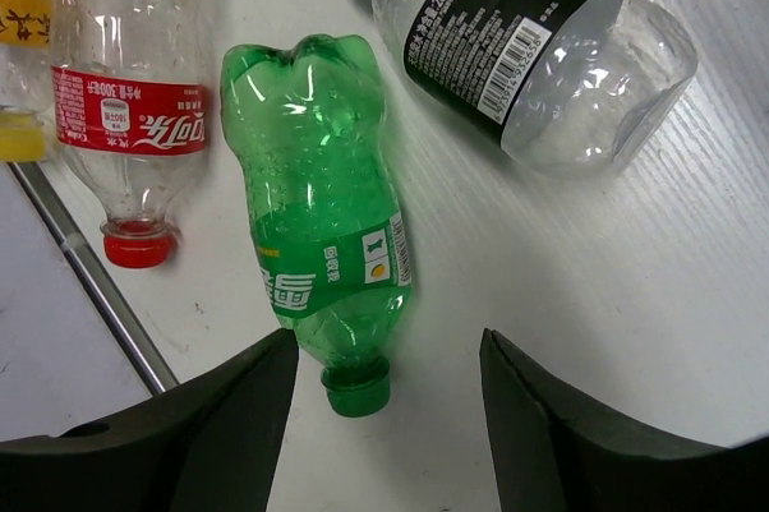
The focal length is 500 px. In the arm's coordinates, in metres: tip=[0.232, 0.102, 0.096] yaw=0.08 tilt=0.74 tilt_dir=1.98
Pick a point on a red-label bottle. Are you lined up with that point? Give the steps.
Red-label bottle: at (128, 125)
Where the gripper would land if lowered straight down: (450, 287)
Error right in the picture ≈ -0.131 m
Error up in the picture ≈ 0.071 m
Picture right, in the arm's axes = (cos(yaw), sin(yaw)) = (cos(0.08), sin(0.08)) = (0.997, 0.080)
Picture up, in the arm's axes = (-sin(yaw), cos(yaw)) = (-0.080, 0.997)
Move = error right × picture right + error up × picture up = -0.131 × (0.997, 0.080) + 0.071 × (-0.080, 0.997) = (-0.136, 0.060) m
Goal = tip + move = (0.232, 0.102) + (-0.136, 0.060) = (0.096, 0.162) m
Length of the move = √((-0.136)² + 0.060²) = 0.149 m
Lined up (within 0.02 m)? 0.149 ≥ 0.02, so no
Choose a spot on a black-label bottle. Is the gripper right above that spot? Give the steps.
Black-label bottle: at (535, 50)
Where the gripper would land if lowered straight down: (450, 287)
Error right in the picture ≈ 0.038 m
Error up in the picture ≈ 0.084 m
Picture right, in the arm's axes = (cos(yaw), sin(yaw)) = (cos(0.08), sin(0.08)) = (0.997, 0.080)
Picture up, in the arm's axes = (-sin(yaw), cos(yaw)) = (-0.080, 0.997)
Move = error right × picture right + error up × picture up = 0.038 × (0.997, 0.080) + 0.084 × (-0.080, 0.997) = (0.031, 0.087) m
Goal = tip + move = (0.232, 0.102) + (0.031, 0.087) = (0.263, 0.189) m
Length of the move = √(0.031² + 0.087²) = 0.092 m
Lined up (within 0.02 m)? 0.092 ≥ 0.02, so no
